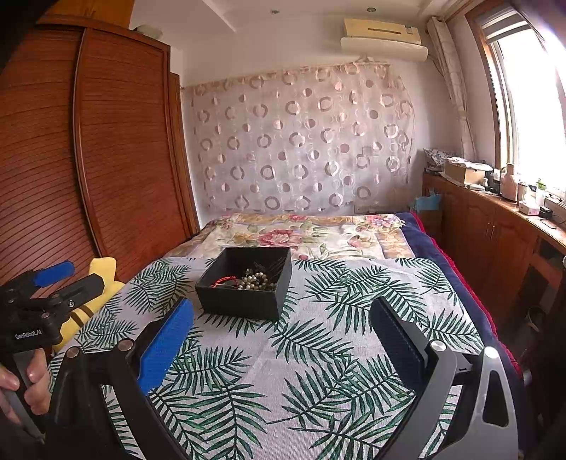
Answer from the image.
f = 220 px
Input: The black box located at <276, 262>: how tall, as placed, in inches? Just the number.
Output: 2.2
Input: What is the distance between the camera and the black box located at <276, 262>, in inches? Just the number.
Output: 15.4
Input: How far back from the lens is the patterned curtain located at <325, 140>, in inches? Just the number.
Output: 74.8
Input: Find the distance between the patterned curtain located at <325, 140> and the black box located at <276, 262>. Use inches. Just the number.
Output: 72.8
